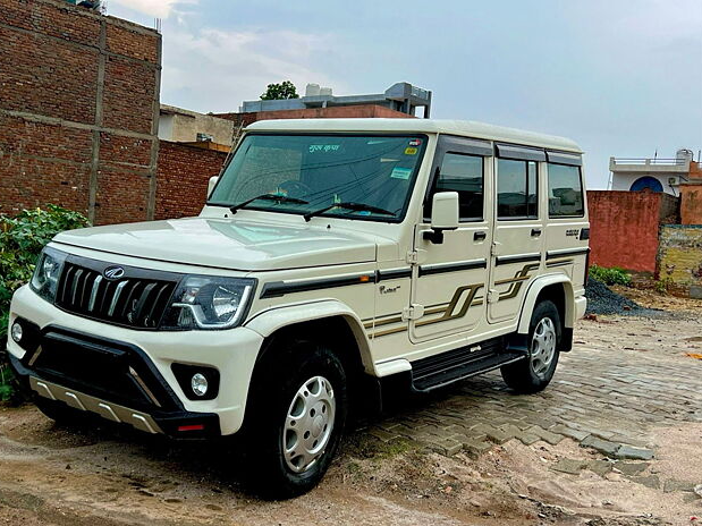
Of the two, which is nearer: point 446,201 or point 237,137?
point 446,201

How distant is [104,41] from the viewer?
2153cm

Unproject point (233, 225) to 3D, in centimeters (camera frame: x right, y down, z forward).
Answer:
(-84, -27, 521)

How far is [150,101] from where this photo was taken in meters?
23.0

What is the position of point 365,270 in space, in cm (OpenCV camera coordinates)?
(9, 5, 465)

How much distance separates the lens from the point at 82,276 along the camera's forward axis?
4.18 metres

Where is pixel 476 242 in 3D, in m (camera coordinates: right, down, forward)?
(1.01, -0.17, 5.88)

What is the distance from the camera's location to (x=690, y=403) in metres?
7.76

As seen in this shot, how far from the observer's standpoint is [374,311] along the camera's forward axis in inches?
187

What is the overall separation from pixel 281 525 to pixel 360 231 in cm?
201

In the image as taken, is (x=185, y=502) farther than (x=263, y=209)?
No

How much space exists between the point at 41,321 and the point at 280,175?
2137mm

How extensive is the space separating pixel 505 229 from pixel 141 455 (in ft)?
11.4

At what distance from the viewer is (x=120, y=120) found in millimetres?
22295

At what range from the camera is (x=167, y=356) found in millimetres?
3716

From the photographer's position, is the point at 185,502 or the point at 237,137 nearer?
the point at 185,502

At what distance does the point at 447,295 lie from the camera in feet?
18.3

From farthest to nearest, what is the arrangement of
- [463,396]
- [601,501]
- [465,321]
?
1. [463,396]
2. [465,321]
3. [601,501]

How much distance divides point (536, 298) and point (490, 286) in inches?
42.2

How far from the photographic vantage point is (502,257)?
631cm

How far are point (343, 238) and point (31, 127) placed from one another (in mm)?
17637

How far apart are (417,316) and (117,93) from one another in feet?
63.4

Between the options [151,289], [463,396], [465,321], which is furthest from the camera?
[463,396]
